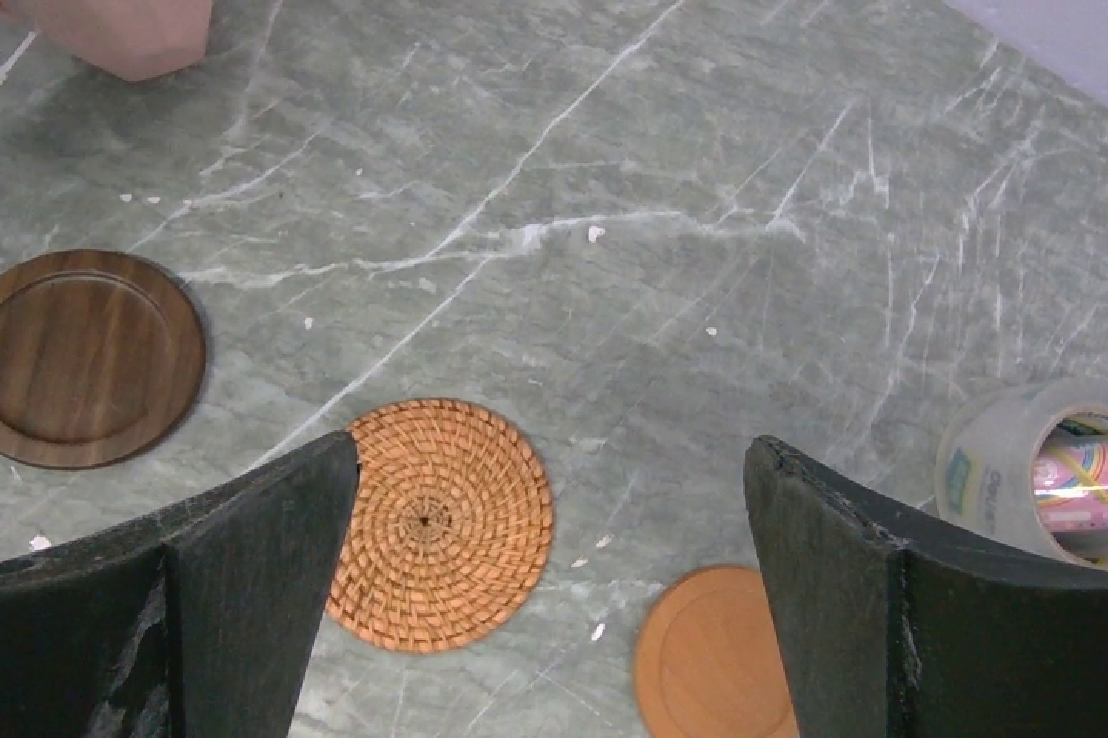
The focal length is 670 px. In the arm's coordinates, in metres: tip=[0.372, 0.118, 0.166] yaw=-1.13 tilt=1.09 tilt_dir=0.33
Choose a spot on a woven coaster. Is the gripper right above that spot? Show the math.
Woven coaster: pixel (451, 521)
Spot straight below the gripper: (491, 478)
Error right in the picture ≈ -0.017 m
Error up in the picture ≈ -0.019 m
Picture right, in the arm's axes = (cos(yaw), sin(yaw)) = (cos(-1.13), sin(-1.13)) = (0.427, -0.904)
Picture up, in the arm's axes = (-sin(yaw), cos(yaw)) = (0.904, 0.427)
Move = error right × picture right + error up × picture up = -0.017 × (0.427, -0.904) + (-0.019) × (0.904, 0.427) = (-0.024, 0.007) m
New position = tip + move = (0.372, 0.118) + (-0.024, 0.007) = (0.348, 0.125) m
Distance to move = √((-0.024)² + 0.007²) = 0.025 m
Lined up (within 0.02 m)? 0.025 ≥ 0.02, so no
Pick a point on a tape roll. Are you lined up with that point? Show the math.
Tape roll: pixel (1005, 423)
Spot straight below the gripper: (491, 478)
Error right in the picture ≈ 0.249 m
Error up in the picture ≈ 0.027 m
Picture right, in the arm's axes = (cos(yaw), sin(yaw)) = (cos(-1.13), sin(-1.13)) = (0.427, -0.904)
Picture up, in the arm's axes = (-sin(yaw), cos(yaw)) = (0.904, 0.427)
Move = error right × picture right + error up × picture up = 0.249 × (0.427, -0.904) + 0.027 × (0.904, 0.427) = (0.131, -0.214) m
New position = tip + move = (0.372, 0.118) + (0.131, -0.214) = (0.503, -0.096) m
Distance to move = √(0.131² + (-0.214)²) = 0.251 m
Lined up (within 0.02 m)? 0.251 ≥ 0.02, so no
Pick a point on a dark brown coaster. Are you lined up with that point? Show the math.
Dark brown coaster: pixel (76, 354)
Spot straight below the gripper: (491, 478)
Error right in the picture ≈ -0.168 m
Error up in the picture ≈ 0.046 m
Picture right, in the arm's axes = (cos(yaw), sin(yaw)) = (cos(-1.13), sin(-1.13)) = (0.427, -0.904)
Picture up, in the arm's axes = (-sin(yaw), cos(yaw)) = (0.904, 0.427)
Move = error right × picture right + error up × picture up = -0.168 × (0.427, -0.904) + 0.046 × (0.904, 0.427) = (-0.030, 0.172) m
New position = tip + move = (0.372, 0.118) + (-0.030, 0.172) = (0.342, 0.290) m
Distance to move = √((-0.030)² + 0.172²) = 0.175 m
Lined up (within 0.02 m)? 0.175 ≥ 0.02, so no
